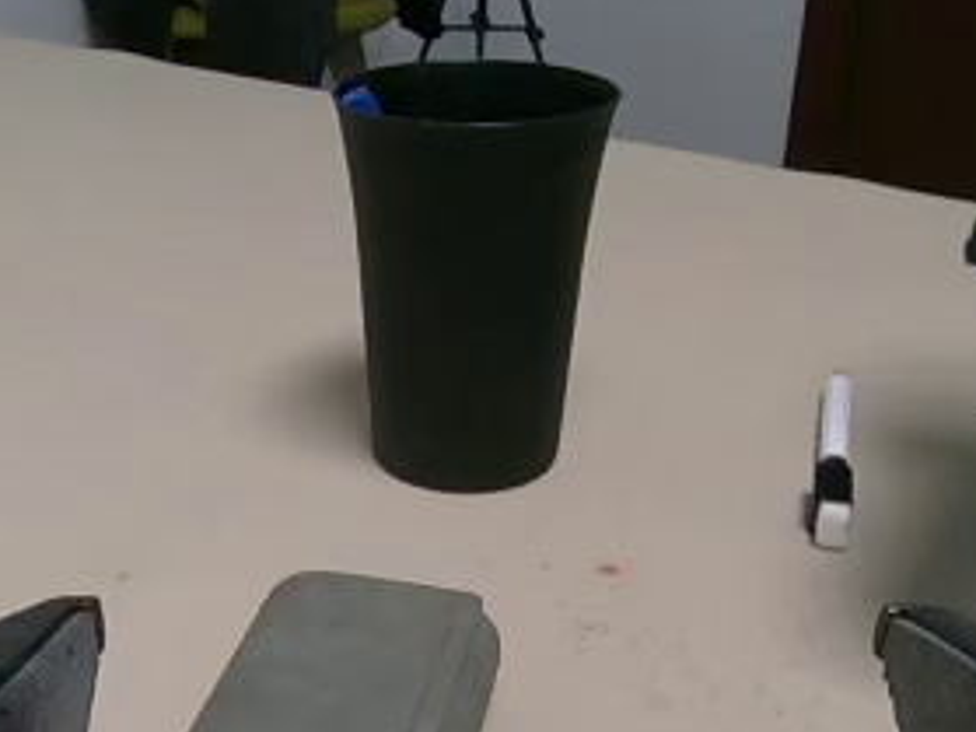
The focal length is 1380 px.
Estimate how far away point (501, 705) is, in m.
0.328
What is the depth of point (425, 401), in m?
0.405
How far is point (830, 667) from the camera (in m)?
0.340
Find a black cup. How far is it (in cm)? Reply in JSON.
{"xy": [477, 155], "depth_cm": 35.9}
